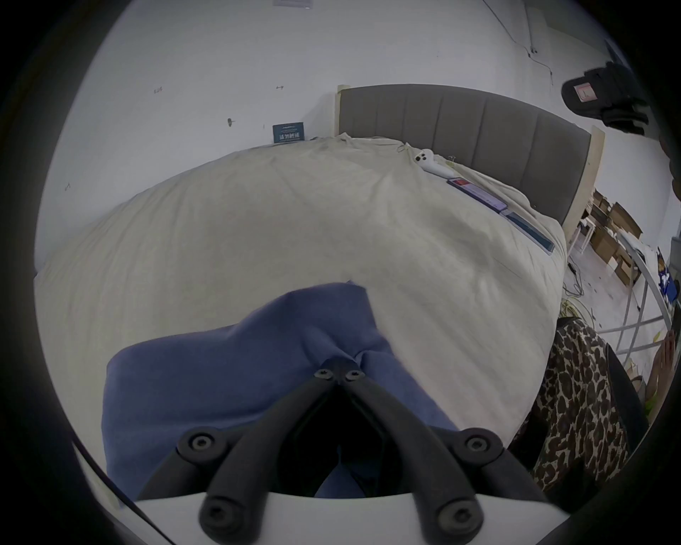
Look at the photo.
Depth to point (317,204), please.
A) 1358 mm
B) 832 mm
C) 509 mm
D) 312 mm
D
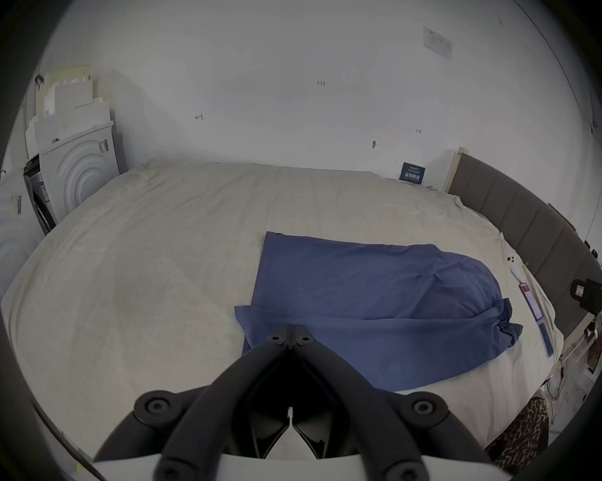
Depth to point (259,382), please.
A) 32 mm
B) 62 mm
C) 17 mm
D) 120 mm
B
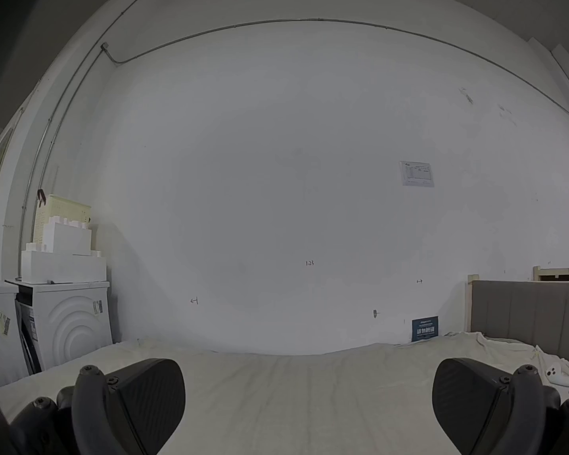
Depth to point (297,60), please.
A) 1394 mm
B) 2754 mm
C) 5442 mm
A
